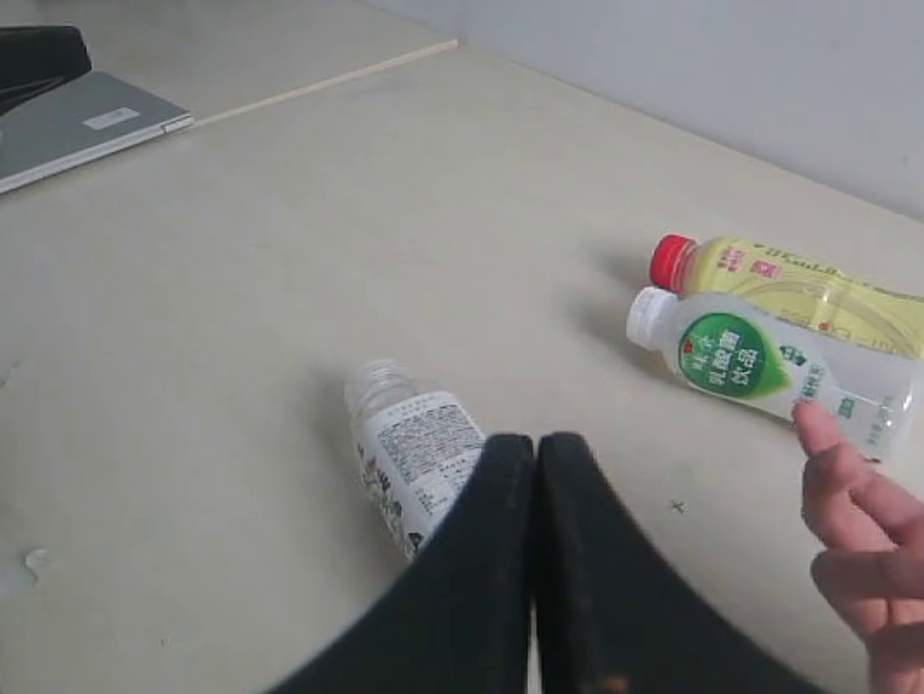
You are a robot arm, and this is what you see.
Operator: If the white bottle @ [416, 438] were pushed toward the left edge of the photo, would it get horizontally farther from the yellow bottle @ [803, 291]?
Robot: yes
Operator: If every pixel's x is replaced by image width minus x, does the green label @ [727, 357] then sit to the right or left of the white bottle @ [416, 438]?
Robot: left
